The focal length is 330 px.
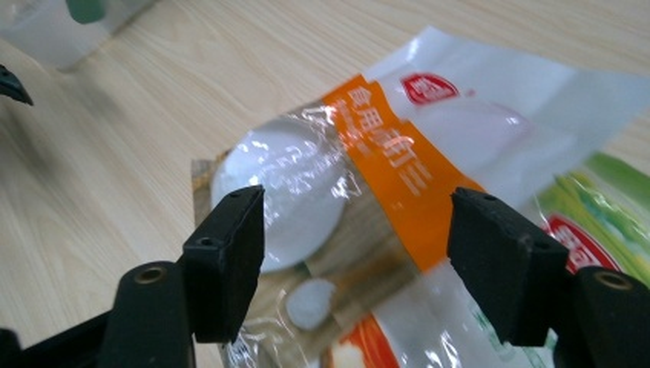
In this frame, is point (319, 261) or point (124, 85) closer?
point (319, 261)

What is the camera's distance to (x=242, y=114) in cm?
24.7

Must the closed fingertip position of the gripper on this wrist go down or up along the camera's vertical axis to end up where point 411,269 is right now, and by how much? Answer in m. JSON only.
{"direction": "down", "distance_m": 0.029}

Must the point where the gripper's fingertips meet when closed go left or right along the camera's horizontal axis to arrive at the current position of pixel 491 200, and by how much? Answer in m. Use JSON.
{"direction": "right", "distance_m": 0.037}

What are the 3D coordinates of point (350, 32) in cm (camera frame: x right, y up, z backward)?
(2.0, 11.8, -25.9)

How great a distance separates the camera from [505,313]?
73 millimetres

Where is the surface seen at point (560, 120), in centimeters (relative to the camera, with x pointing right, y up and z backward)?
(14.4, 3.9, -20.1)

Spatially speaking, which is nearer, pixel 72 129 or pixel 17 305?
pixel 17 305

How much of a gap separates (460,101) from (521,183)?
0.06 meters

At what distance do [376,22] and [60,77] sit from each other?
0.932 ft

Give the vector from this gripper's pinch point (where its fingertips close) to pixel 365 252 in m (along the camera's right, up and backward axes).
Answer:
(0.009, -0.024, -0.036)

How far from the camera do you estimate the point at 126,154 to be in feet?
0.83

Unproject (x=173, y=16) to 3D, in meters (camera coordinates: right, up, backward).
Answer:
(-0.138, 0.154, -0.304)

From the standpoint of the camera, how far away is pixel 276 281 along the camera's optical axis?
0.509ft

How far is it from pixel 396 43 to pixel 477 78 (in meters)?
0.08

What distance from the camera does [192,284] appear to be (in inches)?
2.69

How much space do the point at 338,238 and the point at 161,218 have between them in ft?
0.44

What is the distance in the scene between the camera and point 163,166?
24.2 centimetres

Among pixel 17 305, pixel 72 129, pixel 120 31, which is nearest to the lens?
pixel 17 305

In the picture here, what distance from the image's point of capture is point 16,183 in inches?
10.26

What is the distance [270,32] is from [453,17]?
143mm

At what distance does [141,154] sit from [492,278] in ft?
0.82

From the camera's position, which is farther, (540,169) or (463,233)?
(540,169)

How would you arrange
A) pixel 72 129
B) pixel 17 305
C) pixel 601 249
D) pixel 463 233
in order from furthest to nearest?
1. pixel 72 129
2. pixel 17 305
3. pixel 601 249
4. pixel 463 233

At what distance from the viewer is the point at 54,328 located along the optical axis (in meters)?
0.21

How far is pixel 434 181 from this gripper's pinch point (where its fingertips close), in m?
0.06

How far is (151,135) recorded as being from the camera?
25.5 cm
